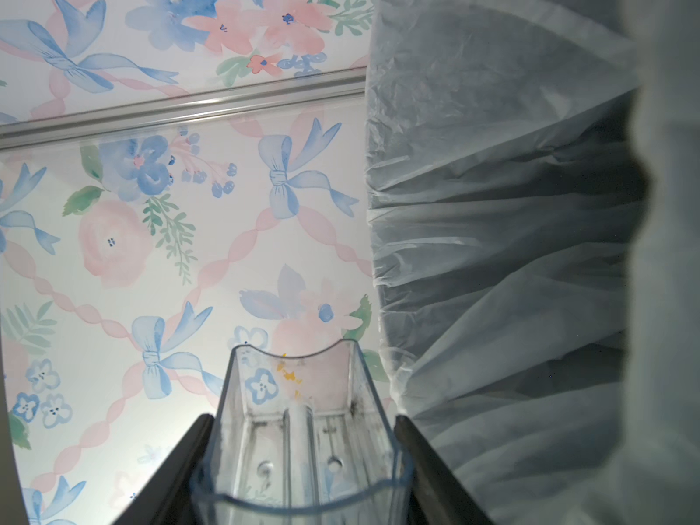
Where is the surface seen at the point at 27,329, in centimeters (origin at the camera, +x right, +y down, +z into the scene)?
(-60.0, 11.6, 46.7)

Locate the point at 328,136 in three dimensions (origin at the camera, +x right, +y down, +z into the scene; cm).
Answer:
(-4.2, -21.0, 52.4)

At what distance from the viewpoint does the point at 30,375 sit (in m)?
0.467

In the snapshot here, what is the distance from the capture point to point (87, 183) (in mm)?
484

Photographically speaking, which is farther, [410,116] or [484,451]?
[410,116]

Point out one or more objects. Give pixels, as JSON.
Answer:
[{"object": "clear plastic tray", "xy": [299, 435]}]

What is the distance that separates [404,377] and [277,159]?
17.06 inches

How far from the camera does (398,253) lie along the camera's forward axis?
245 mm

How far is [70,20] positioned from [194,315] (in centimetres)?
40.8

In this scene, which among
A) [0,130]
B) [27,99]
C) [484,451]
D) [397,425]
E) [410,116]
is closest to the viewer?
[397,425]

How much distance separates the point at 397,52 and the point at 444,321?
0.167 meters

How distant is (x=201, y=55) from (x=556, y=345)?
0.501m

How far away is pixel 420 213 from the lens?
24.2cm

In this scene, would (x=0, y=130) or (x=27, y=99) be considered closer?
(x=27, y=99)

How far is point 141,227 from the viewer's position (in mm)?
494

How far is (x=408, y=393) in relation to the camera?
0.626 ft

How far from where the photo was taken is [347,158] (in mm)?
528

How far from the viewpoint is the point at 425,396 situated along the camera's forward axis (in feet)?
0.604
